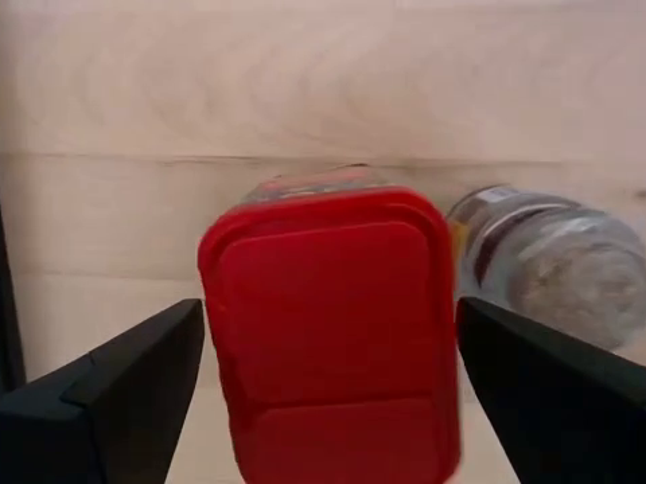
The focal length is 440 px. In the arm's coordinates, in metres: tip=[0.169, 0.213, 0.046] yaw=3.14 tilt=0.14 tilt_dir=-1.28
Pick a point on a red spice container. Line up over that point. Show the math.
Red spice container: at (325, 257)
Going straight down, the gripper lands at: (325, 322)
Gap right in the image ≈ -0.002 m
Gap up in the image ≈ 0.024 m
Image right, in the arm's axes = (cos(yaw), sin(yaw)) = (cos(3.14), sin(3.14)) = (-1.000, 0.002)
Image up, in the arm's axes = (-sin(yaw), cos(yaw)) = (-0.002, -1.000)
Move = gap right · image right + gap up · image up = -0.002 · (-1.000, 0.002) + 0.024 · (-0.002, -1.000) = (0.002, -0.024) m
New position = tip + move = (0.169, 0.213) + (0.002, -0.024) = (0.171, 0.189) m
Distance to move = √(0.002² + (-0.024)²) = 0.024 m
Lined up already (within 0.02 m)? 0.024 ≥ 0.02, so no
